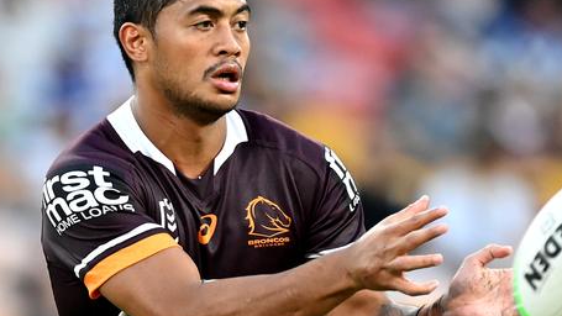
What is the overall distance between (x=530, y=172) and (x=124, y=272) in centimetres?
1158

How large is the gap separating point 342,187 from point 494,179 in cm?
963

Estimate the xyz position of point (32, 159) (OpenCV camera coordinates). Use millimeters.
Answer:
(-1618, 12, 18907)

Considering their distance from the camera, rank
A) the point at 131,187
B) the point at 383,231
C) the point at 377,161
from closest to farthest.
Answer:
the point at 383,231
the point at 131,187
the point at 377,161

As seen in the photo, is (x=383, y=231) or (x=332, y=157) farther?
(x=332, y=157)

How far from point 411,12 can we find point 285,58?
6.61 ft

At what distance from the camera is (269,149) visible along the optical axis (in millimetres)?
10383

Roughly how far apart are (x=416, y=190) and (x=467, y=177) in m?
0.75

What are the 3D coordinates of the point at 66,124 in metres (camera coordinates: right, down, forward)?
(-1.42, -0.22, 19.19)

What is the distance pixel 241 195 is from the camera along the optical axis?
33.2 ft

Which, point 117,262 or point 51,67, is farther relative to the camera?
point 51,67

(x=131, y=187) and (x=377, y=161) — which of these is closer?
(x=131, y=187)

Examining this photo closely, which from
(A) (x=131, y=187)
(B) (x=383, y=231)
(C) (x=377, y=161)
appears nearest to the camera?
(B) (x=383, y=231)

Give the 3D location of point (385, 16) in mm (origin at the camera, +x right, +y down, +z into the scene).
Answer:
(831, -1119, 22953)

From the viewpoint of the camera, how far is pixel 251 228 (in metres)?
10.0

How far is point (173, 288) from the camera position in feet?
29.2

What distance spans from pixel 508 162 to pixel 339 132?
1.25 m

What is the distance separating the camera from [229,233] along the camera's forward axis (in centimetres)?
998

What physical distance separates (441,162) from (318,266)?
11.7 meters

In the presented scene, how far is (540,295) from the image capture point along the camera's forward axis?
872cm

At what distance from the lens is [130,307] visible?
9078mm

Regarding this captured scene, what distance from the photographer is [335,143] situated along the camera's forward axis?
67.2 ft

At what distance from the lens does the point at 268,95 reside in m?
20.1
